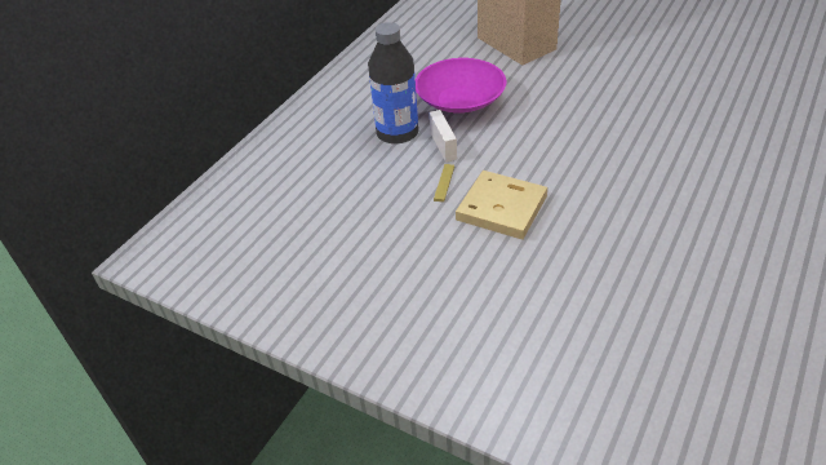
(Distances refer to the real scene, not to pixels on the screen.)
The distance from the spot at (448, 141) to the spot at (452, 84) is 16.6 cm.
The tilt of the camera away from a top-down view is 46°.
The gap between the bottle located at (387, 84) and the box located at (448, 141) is 1.6 cm.
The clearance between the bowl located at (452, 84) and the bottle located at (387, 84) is 1.4 cm.
